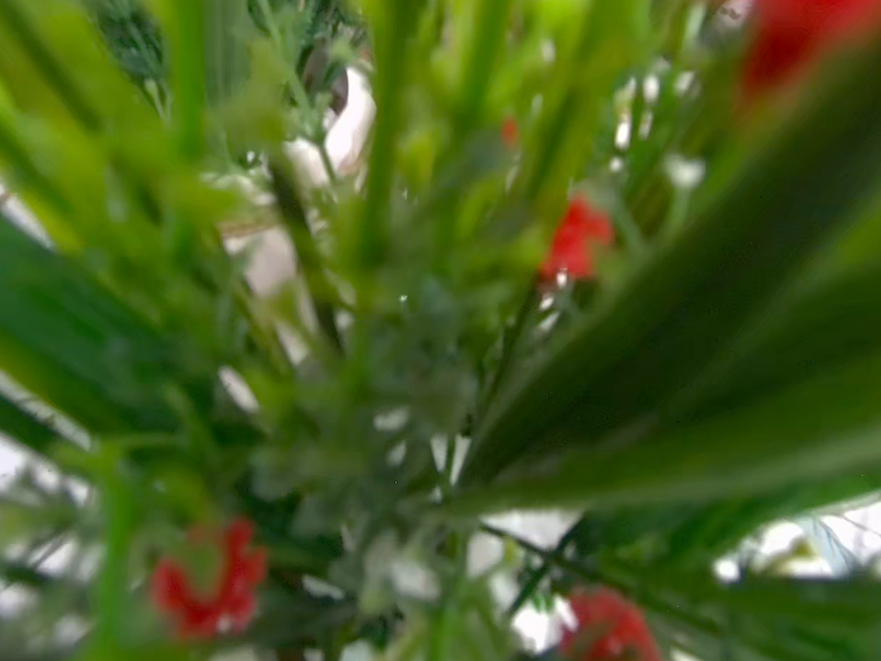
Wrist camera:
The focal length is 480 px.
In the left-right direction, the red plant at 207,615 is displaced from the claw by 45 mm left.
